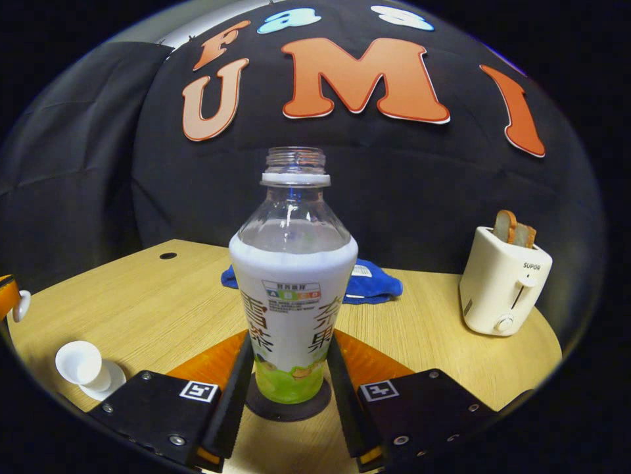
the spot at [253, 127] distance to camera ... 40.9 cm
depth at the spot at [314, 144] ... 38.9 cm
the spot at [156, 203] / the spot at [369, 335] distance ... 75.6 cm
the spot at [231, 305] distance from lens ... 29.6 cm
